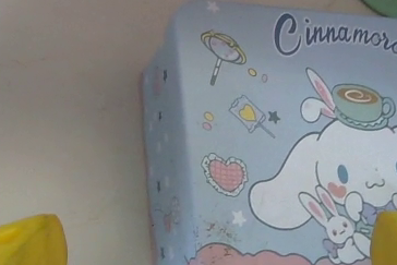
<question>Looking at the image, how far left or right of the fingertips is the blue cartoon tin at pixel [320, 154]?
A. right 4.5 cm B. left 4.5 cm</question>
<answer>A.</answer>
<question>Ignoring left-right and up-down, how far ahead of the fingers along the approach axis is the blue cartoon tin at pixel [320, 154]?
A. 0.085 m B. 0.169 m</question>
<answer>A.</answer>
